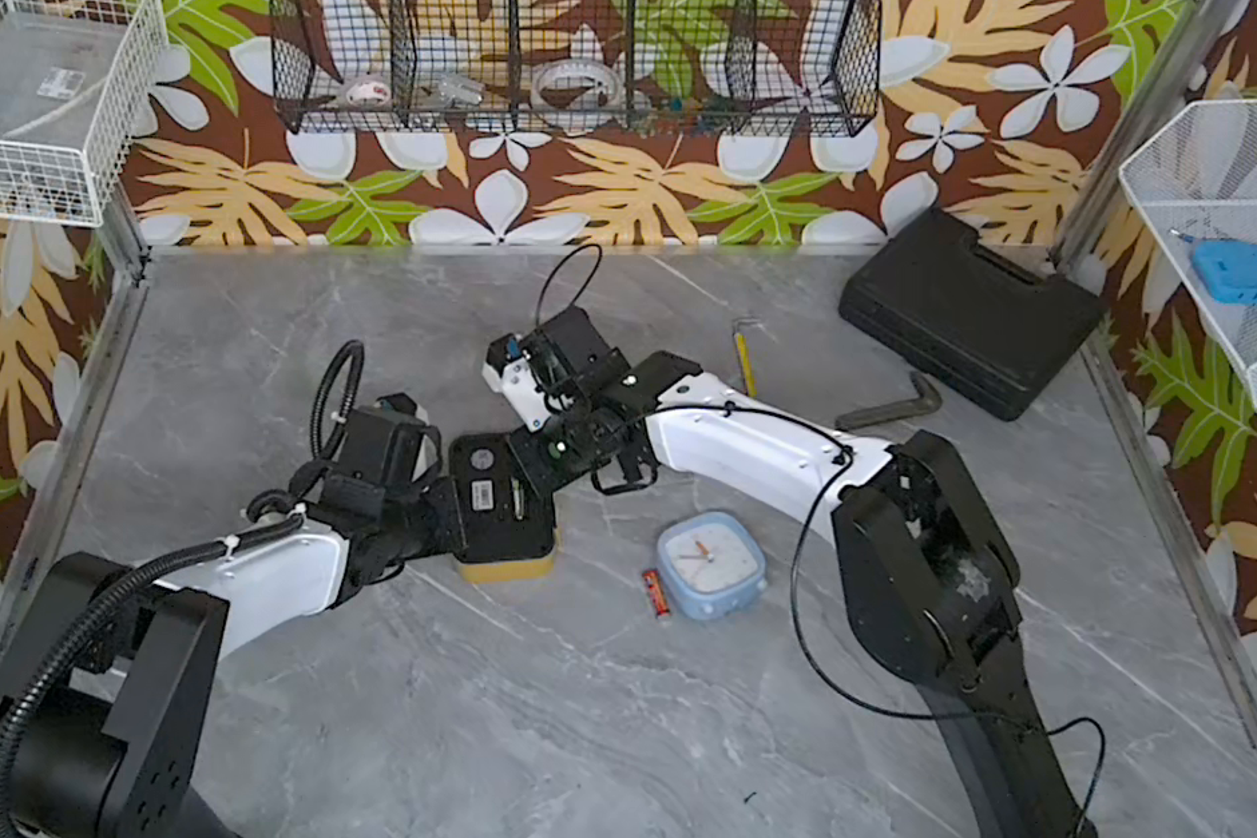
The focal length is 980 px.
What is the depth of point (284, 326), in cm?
115.3
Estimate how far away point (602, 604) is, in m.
0.941
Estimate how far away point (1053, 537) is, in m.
0.993
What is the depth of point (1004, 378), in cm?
103.6
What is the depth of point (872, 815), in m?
0.821
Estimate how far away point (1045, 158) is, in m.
1.162
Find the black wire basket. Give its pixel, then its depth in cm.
(527, 19), 98.4 cm
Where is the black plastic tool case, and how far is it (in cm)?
(1000, 328), 110.4 cm
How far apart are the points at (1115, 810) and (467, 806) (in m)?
0.550
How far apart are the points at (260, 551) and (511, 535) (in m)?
0.382
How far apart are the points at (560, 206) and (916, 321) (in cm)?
44.5
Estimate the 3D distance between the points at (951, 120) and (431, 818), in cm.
91.1
